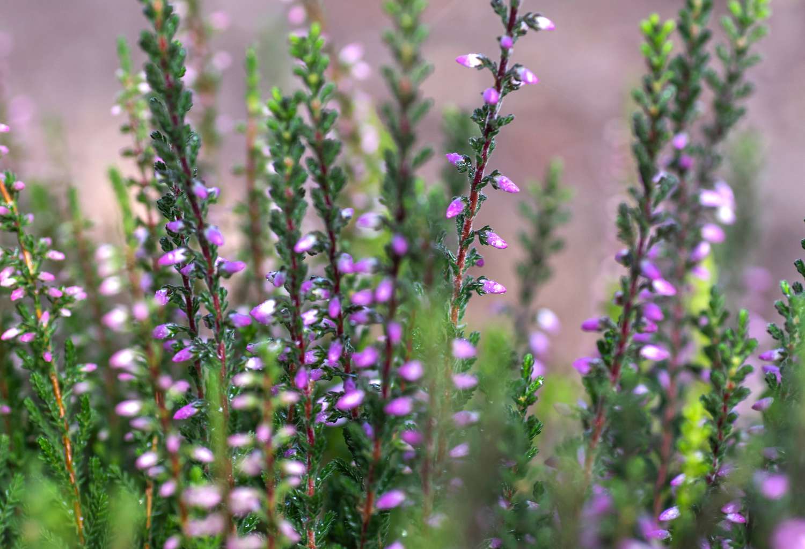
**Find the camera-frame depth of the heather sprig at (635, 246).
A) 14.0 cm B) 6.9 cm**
A

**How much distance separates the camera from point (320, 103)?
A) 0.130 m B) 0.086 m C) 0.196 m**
A

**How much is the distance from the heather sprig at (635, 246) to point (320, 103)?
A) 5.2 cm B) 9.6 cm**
A

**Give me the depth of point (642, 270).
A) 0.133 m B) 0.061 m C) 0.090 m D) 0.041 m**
A

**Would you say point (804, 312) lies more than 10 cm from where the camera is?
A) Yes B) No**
A

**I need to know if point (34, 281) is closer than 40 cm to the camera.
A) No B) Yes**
B

